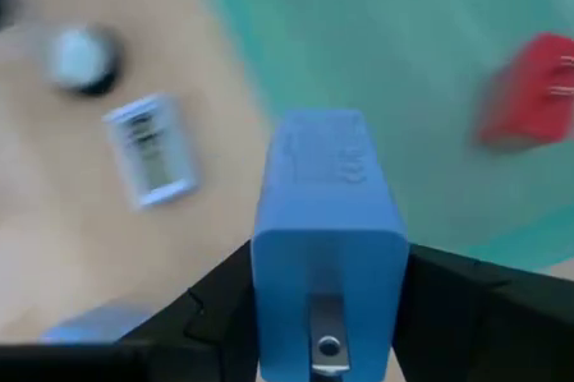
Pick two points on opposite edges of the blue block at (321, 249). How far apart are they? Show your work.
Physical span: about 2.8 cm
Opposite edges: (252, 249), (408, 249)
Apparent span = 408 - 252 = 156 px
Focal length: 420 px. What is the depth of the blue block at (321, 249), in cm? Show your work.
Distance from the camera = focal length * physical span / apparent span = 420 * 2.8 / 156 = 7.5 cm
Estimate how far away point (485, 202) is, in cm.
24.0
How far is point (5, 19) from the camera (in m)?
0.181
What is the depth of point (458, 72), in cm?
24.5
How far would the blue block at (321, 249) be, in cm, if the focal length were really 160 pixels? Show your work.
Distance from the camera = focal length * physical span / apparent span = 160 * 2.8 / 156 = 2.9 cm
